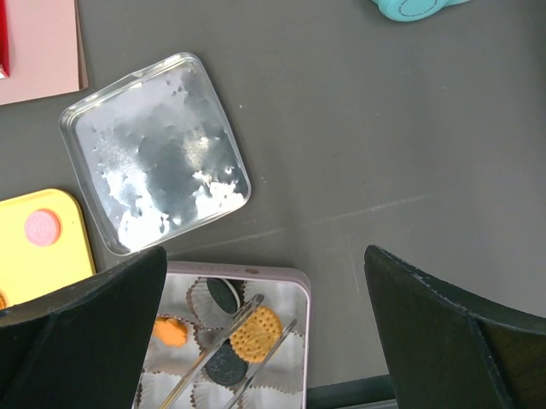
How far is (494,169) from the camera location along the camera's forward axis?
0.343m

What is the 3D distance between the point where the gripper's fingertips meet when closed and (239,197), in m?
0.230

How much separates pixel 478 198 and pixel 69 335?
1.236 feet

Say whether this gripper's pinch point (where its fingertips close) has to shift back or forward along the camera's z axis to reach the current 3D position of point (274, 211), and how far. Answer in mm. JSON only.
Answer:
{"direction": "forward", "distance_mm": 222}

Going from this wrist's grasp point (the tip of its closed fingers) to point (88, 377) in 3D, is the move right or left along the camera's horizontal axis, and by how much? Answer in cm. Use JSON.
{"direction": "left", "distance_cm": 4.4}

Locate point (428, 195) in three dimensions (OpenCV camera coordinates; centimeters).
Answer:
(16.5, -1.2, 35.1)

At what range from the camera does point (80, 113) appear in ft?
1.294

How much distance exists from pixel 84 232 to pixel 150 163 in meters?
0.114

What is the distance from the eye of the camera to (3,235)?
407 mm

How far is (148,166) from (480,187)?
1.192 feet

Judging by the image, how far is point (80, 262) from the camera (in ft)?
1.301

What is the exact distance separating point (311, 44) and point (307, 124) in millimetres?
87

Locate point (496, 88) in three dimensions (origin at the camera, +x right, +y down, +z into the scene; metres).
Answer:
(0.231, -0.123, 0.340)

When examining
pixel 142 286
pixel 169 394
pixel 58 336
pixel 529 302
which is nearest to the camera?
pixel 58 336

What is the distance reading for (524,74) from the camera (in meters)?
0.336

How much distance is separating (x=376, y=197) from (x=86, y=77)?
36.2 cm

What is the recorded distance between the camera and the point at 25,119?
1.322 ft

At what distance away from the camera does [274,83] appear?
0.367 meters

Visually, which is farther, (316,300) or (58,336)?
(316,300)

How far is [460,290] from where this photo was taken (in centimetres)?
9.6

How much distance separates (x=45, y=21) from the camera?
0.391 metres

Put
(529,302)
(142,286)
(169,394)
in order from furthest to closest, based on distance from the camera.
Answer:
(169,394) > (529,302) > (142,286)

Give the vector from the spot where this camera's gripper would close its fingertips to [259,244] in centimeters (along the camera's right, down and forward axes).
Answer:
(-1.1, 2.2, 22.5)

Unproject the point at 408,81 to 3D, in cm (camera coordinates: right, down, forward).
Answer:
(14.3, -13.3, 35.0)

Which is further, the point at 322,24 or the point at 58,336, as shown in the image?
the point at 322,24

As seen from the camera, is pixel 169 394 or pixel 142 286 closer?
pixel 142 286

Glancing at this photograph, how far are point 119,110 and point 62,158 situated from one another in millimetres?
92
